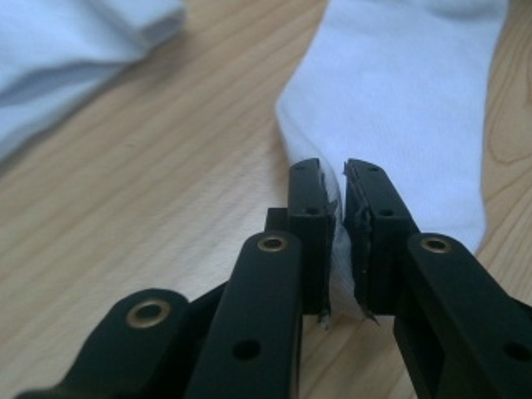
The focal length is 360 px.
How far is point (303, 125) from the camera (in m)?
0.133
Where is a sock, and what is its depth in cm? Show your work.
Pixel: (381, 103)
Opposite edges: (278, 104), (483, 125)
Apparent span = √((483 − 278)² + (125 − 104)²) = 206 px
Actual span ≈ 8.6 cm
Distance = focal length × actual span / apparent span = 360 × 8.6 / 206 = 15.0 cm
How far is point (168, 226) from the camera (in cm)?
11.5
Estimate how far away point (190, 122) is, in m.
0.135
